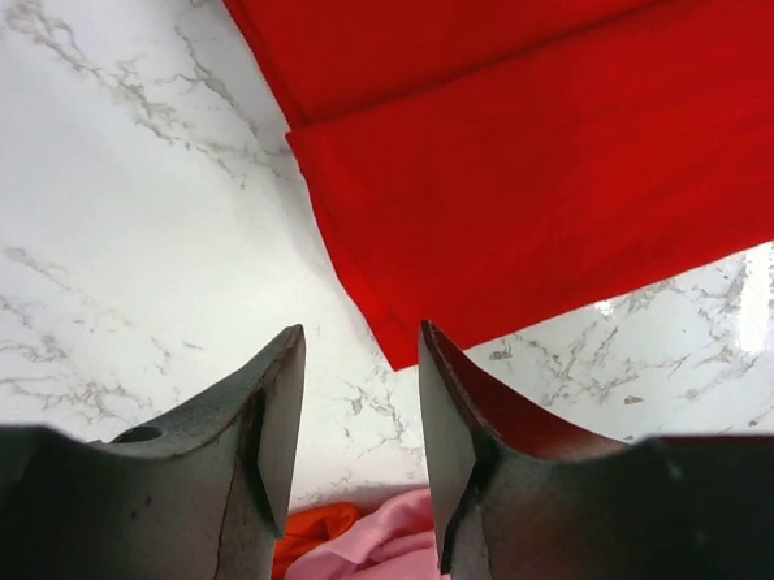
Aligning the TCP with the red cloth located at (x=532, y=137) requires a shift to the right.
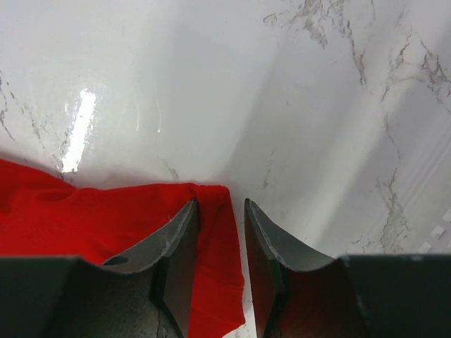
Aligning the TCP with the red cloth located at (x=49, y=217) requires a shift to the left.
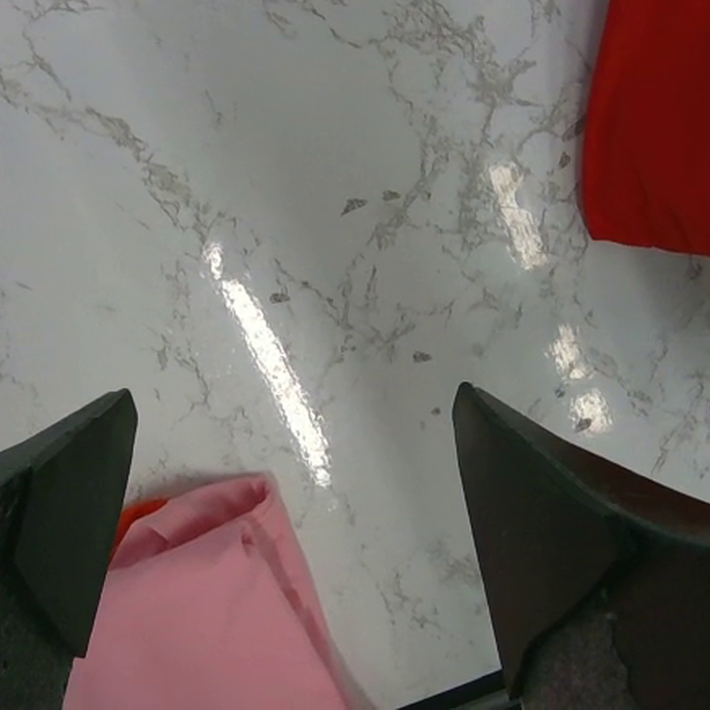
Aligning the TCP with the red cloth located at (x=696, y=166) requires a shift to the right.
